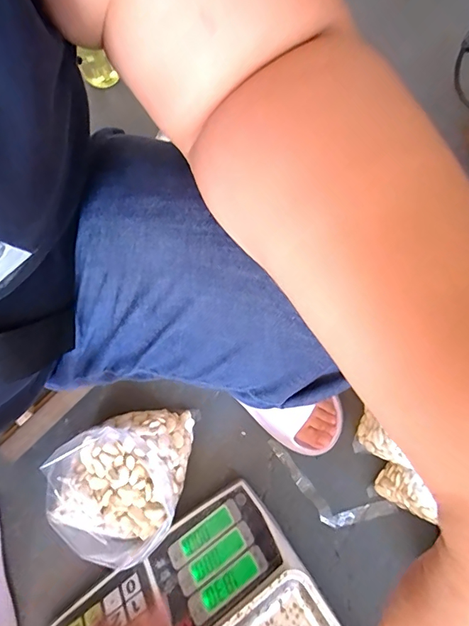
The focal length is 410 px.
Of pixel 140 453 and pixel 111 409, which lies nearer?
pixel 140 453

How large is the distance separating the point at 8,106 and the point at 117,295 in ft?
0.463

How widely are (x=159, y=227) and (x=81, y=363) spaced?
0.521 ft

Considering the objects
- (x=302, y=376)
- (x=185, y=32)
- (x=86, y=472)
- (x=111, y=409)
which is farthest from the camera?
(x=111, y=409)

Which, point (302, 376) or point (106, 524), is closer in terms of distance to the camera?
point (302, 376)

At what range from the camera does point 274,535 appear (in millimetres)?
507

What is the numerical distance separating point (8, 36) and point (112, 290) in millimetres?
158

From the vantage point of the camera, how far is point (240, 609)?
0.445m

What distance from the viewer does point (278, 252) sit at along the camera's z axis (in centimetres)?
16.6

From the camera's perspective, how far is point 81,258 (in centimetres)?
28.9

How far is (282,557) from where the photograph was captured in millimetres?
490

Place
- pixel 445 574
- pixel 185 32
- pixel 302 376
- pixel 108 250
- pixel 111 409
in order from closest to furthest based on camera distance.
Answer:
pixel 445 574
pixel 185 32
pixel 302 376
pixel 108 250
pixel 111 409

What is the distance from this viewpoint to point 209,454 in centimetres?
61.1

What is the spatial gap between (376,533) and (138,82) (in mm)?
598

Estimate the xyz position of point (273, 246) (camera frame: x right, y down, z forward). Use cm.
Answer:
(1.6, -2.7, 16.7)

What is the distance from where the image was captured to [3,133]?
0.154 metres

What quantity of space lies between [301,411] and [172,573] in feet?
0.821

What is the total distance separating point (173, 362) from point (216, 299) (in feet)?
0.253

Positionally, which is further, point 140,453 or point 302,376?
point 140,453

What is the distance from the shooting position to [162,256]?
0.798 feet

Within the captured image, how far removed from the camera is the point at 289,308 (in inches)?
8.18

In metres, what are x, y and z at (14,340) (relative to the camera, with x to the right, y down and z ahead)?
(-0.133, 0.016, 0.260)

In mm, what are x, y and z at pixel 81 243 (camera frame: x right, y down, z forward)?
(-105, -48, 289)
